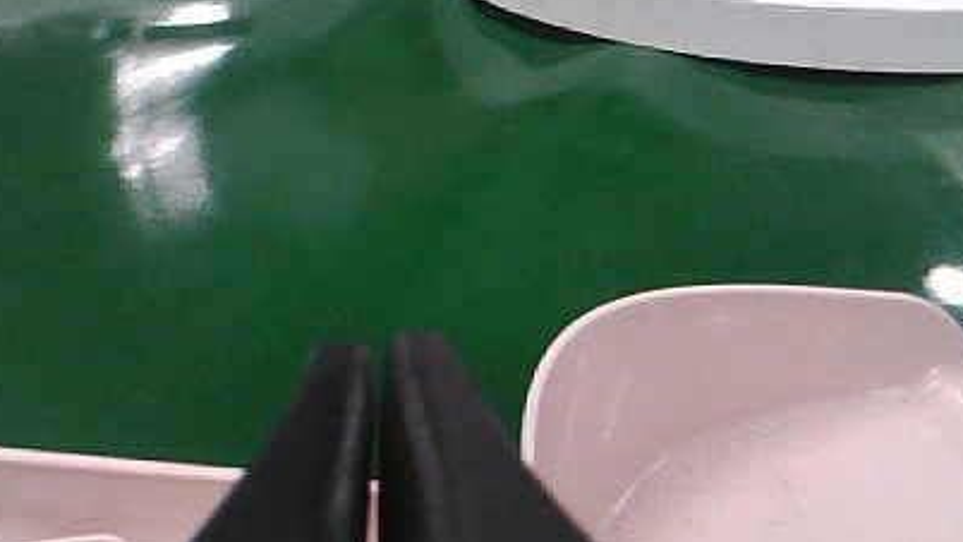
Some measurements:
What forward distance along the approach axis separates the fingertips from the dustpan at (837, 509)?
15.2 centimeters
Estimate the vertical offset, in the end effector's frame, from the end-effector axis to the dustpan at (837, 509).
down: 14.0 centimeters
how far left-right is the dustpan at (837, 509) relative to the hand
right: 12.5 centimeters
